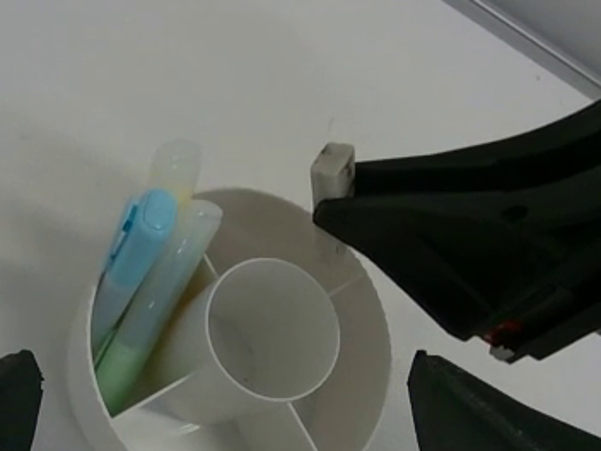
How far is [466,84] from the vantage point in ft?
1.886

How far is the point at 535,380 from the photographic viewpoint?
1.617 feet

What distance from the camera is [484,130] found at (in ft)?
1.849

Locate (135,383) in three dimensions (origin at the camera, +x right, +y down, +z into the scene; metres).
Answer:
(-0.077, 0.074, 0.304)

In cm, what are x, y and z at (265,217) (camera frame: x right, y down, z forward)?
(-1.8, -0.4, 34.4)

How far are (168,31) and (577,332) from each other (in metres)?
0.329

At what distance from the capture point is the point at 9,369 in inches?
5.04

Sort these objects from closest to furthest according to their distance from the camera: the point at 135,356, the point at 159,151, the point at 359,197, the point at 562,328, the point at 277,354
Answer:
the point at 562,328
the point at 359,197
the point at 135,356
the point at 277,354
the point at 159,151

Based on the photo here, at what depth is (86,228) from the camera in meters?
0.377

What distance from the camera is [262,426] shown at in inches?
13.06

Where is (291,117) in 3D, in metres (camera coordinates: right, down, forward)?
(-0.007, -0.075, 0.477)

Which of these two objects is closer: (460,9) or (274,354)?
(274,354)

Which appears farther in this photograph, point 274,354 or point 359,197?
point 274,354

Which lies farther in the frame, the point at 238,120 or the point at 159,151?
the point at 238,120

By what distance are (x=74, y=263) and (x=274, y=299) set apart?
0.123m

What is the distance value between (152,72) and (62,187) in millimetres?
104

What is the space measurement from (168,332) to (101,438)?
0.180 ft

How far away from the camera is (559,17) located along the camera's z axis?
2.169 ft

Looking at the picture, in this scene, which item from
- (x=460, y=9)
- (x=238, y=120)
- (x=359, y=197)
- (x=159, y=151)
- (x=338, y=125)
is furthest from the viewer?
(x=460, y=9)

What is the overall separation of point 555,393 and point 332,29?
0.320 metres

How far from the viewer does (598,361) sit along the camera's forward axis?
0.530 metres

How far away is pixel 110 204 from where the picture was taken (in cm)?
39.0

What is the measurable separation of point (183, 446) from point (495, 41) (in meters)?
0.448
